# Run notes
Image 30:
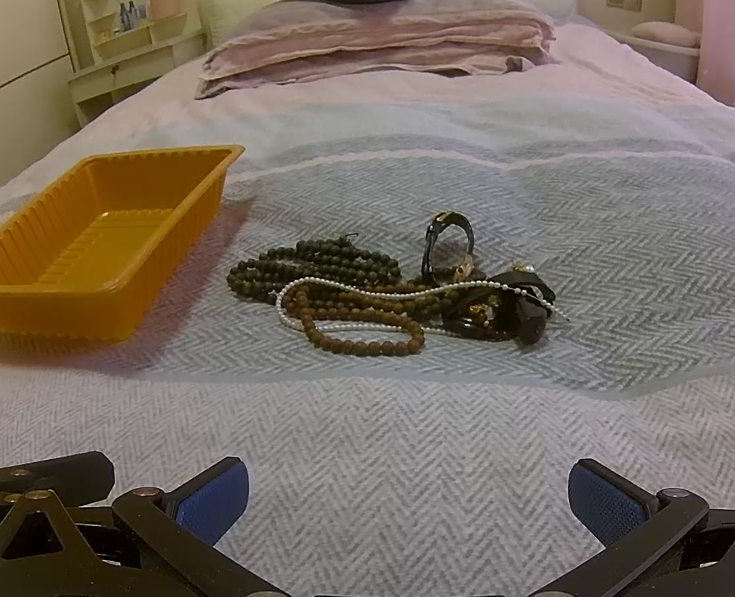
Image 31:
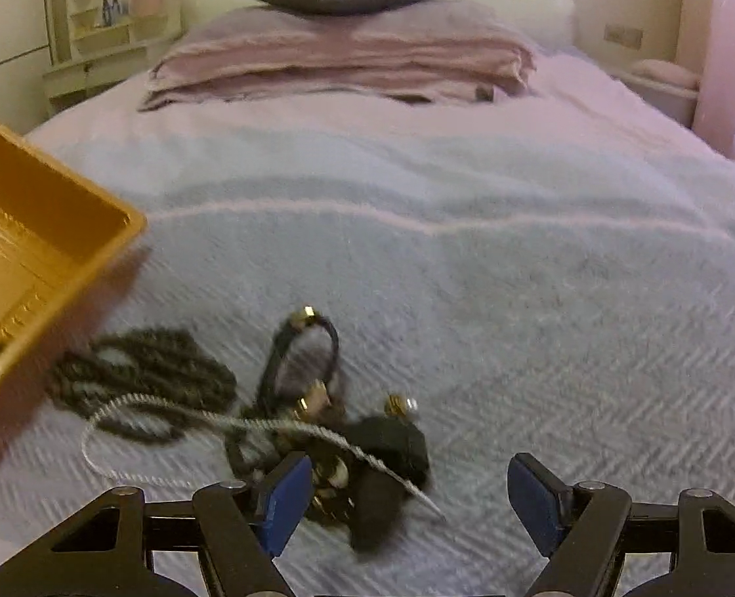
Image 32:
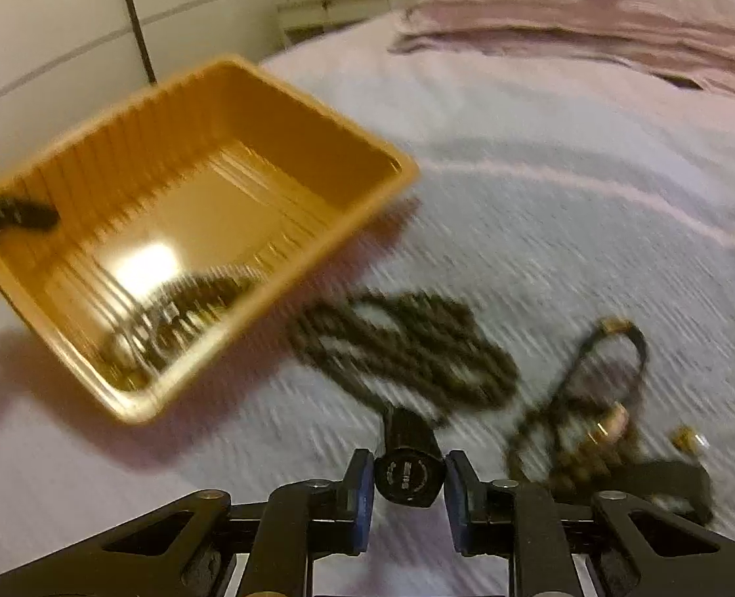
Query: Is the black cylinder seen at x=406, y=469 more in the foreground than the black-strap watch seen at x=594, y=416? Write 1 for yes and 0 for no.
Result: 1
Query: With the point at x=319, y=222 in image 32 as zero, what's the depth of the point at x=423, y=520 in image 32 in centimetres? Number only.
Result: -20.4
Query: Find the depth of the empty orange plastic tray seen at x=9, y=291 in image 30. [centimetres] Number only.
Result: 28.7
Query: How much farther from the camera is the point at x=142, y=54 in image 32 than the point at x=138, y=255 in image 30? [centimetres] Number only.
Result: 126.7
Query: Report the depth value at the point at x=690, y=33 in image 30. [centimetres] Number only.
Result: 138.8
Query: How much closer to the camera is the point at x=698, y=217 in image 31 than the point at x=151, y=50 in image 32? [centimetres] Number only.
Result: 120.2
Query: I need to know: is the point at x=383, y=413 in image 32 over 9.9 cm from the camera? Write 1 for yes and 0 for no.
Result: 1
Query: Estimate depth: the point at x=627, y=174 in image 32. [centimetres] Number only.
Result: 34.9
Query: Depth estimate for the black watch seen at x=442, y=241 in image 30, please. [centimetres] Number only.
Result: 38.3
